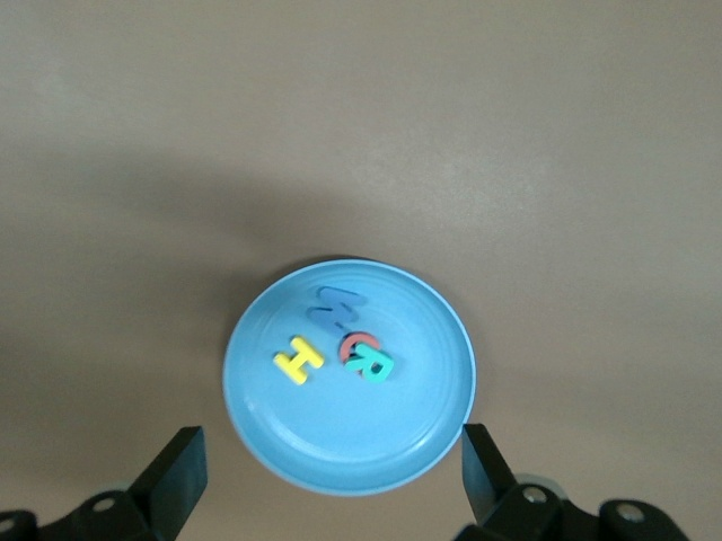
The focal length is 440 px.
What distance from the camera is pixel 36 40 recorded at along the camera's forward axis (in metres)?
0.318

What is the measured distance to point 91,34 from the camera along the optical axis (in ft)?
1.043

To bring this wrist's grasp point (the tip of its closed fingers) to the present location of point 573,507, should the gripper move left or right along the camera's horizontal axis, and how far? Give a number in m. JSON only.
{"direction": "right", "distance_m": 0.062}

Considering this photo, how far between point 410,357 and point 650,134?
258 mm

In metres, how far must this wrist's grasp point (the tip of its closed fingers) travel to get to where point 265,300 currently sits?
0.186

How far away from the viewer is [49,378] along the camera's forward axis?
1.190 ft

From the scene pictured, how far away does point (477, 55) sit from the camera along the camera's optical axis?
0.326m

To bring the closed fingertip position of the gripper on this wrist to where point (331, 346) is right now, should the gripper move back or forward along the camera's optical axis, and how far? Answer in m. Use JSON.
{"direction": "forward", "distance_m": 0.192}

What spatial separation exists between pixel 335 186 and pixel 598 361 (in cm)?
26.5

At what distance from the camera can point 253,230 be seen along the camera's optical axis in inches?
13.57

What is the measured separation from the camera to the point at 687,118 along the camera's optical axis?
33.6 centimetres

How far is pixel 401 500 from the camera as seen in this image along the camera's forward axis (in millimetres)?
389

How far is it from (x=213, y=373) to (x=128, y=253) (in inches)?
4.71

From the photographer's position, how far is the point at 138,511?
0.102 m

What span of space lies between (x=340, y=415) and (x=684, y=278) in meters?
0.307

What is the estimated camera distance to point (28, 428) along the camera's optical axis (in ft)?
1.215

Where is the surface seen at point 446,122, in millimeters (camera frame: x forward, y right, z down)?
(334, 63, -115)

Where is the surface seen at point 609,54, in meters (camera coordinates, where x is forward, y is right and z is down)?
(0.327, 0.187, -0.165)

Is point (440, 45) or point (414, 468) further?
point (414, 468)

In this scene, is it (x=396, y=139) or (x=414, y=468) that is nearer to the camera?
(x=396, y=139)

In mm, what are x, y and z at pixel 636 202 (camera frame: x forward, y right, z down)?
(347, 219, -56)

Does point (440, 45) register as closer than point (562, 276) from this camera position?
Yes

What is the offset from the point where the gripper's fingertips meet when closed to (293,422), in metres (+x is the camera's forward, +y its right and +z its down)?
(0.201, -0.047, 0.066)

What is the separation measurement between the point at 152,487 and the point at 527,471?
360 millimetres

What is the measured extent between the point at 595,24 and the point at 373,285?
25.8cm
